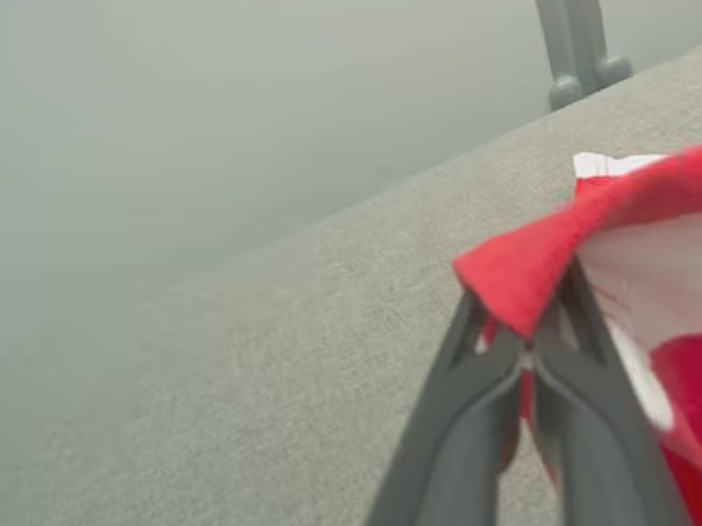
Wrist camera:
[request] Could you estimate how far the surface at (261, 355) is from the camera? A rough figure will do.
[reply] 0.34 metres
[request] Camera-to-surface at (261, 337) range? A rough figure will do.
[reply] 0.35 metres
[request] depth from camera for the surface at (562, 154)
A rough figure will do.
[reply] 0.39 metres
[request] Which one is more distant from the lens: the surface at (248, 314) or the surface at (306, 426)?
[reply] The surface at (248, 314)
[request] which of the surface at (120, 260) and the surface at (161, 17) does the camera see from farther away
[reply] The surface at (120, 260)
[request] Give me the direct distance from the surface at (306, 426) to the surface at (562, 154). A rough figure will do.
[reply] 0.21 metres
